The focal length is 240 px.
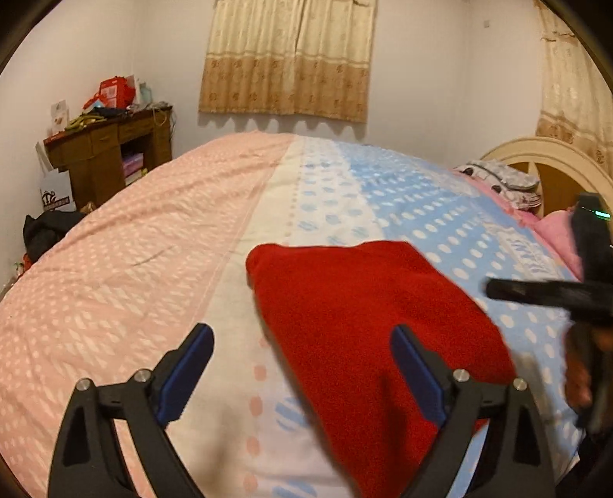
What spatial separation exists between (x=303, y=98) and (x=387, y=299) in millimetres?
2059

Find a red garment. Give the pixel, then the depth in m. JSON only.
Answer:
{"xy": [365, 315], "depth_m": 0.175}

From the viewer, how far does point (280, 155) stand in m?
0.747

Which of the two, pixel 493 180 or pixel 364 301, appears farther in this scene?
pixel 493 180

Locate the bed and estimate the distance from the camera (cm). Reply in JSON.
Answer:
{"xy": [133, 238], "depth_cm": 27.3}

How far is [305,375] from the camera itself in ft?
0.473

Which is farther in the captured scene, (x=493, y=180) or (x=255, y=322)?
(x=493, y=180)

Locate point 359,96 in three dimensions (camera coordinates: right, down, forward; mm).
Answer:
(471, -1337, 1731)

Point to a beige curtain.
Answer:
(288,56)

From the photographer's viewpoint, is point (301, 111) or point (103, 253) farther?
point (301, 111)

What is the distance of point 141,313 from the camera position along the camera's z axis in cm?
18.7

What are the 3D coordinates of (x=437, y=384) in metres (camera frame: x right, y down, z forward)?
(0.046, 0.046, 0.063)

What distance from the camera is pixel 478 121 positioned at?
144.0cm

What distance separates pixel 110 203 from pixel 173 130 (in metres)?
2.073

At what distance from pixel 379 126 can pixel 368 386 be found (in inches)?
89.46

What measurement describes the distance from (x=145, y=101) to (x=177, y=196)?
2.218 m

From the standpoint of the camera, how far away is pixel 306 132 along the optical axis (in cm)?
199.3

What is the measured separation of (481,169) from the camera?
3.870 feet

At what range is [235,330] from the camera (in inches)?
7.89

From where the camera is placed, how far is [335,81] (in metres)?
1.663
